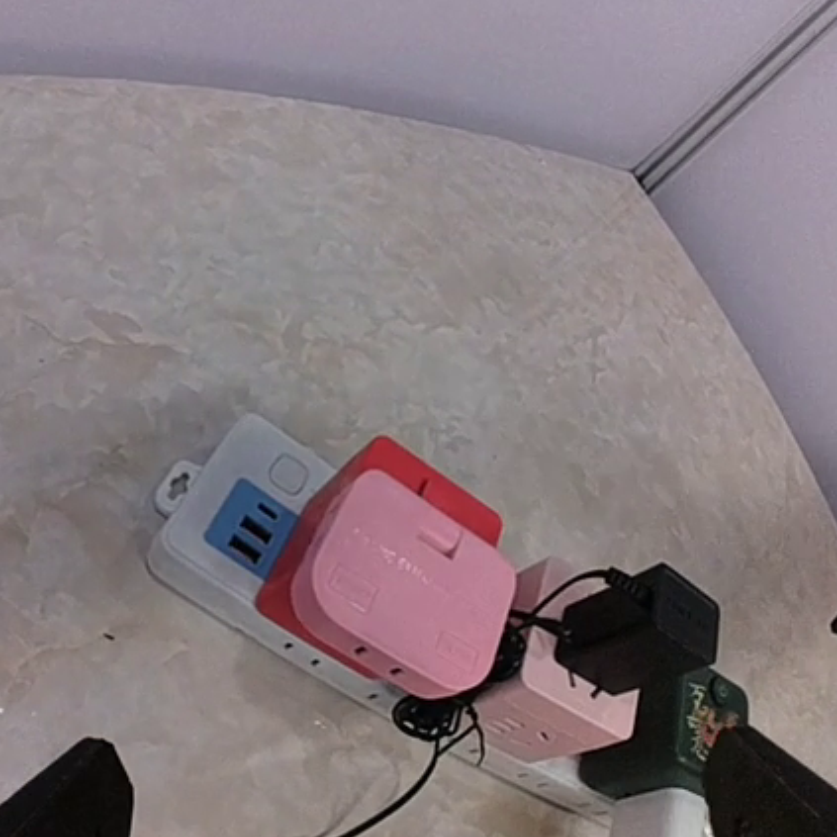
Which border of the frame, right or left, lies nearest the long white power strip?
left
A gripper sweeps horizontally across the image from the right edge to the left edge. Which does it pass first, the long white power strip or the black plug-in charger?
the black plug-in charger
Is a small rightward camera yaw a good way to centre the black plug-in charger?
yes
